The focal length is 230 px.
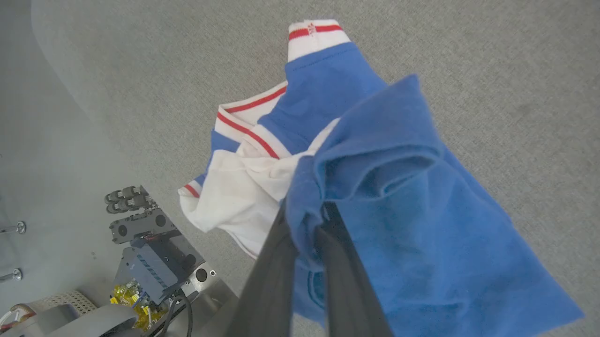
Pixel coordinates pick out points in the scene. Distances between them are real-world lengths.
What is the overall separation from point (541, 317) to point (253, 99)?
256 mm

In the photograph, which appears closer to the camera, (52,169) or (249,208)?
(249,208)

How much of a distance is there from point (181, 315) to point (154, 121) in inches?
12.13

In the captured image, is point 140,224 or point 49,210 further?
point 49,210

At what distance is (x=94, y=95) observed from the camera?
0.840 feet

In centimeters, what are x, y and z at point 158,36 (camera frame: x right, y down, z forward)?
(-14.1, -13.0, 22.4)

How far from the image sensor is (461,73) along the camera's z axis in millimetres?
165

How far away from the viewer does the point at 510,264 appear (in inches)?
5.69

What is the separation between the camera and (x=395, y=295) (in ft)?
0.448

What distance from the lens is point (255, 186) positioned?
0.166 metres

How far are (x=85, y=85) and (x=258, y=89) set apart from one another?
0.226 meters

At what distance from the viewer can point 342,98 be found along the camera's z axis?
0.530ft

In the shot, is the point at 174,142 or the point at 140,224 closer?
the point at 174,142

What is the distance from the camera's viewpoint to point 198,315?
362 mm

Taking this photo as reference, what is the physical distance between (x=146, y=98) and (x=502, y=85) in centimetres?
31.0

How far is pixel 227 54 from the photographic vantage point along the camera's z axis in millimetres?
205

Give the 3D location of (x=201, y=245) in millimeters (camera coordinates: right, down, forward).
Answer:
(-102, 81, 238)

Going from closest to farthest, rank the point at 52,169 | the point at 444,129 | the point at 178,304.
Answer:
the point at 444,129, the point at 178,304, the point at 52,169

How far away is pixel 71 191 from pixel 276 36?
1.293m

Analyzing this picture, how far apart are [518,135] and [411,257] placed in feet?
0.396

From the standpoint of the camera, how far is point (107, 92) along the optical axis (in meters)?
0.249

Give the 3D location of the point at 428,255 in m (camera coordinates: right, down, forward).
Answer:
(0.071, 0.049, 0.127)

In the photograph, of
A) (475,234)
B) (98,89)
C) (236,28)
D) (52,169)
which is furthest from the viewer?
(52,169)
